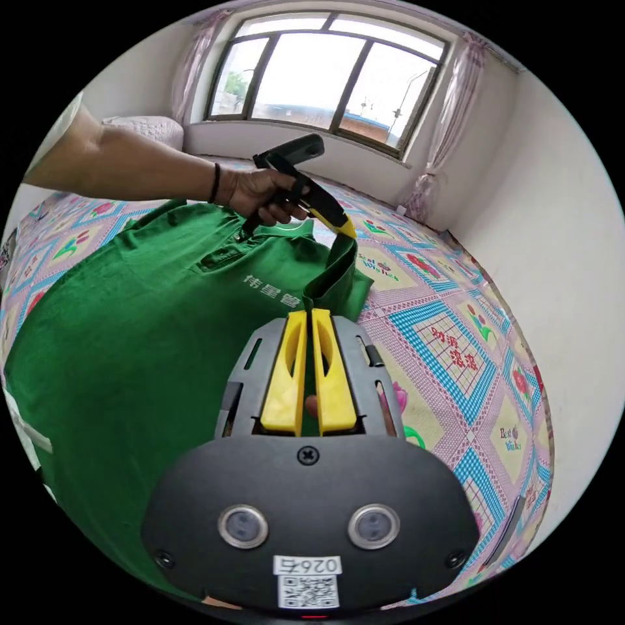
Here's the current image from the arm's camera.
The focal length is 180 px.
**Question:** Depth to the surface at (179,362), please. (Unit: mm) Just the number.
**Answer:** 170

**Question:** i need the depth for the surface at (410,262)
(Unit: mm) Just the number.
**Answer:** 547

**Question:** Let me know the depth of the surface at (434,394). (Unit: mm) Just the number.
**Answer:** 231

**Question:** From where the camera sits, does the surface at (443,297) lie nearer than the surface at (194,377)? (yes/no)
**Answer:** no

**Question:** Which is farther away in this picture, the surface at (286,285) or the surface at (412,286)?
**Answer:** surface at (412,286)

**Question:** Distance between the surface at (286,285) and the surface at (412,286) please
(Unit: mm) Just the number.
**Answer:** 335

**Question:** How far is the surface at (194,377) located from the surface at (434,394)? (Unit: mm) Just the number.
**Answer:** 328

